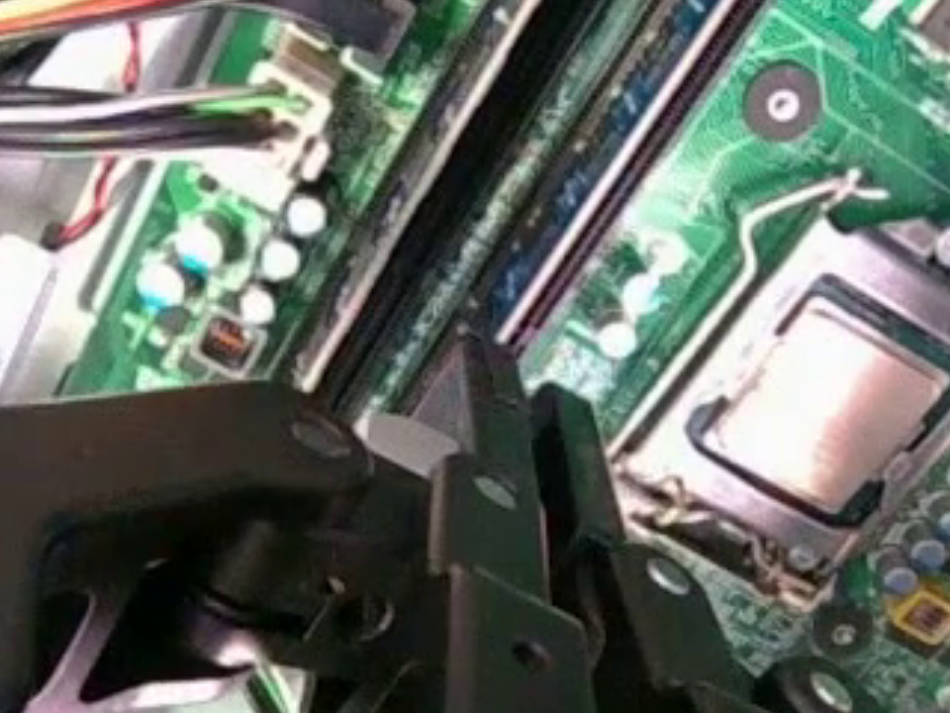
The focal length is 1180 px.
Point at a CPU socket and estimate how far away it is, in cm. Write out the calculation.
Pixel: (841, 375)
Endpoints: (688, 541), (934, 266)
Span in pixels = √((934 − 688)² + (541 − 266)²) = 369 px
Real span ≈ 6.4 cm
Distance = focal length × real span ÷ span in pixels = 1180 × 6.4 ÷ 369 = 20.5 cm
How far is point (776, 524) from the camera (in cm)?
21.7
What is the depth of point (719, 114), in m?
0.18
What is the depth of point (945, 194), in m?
0.19
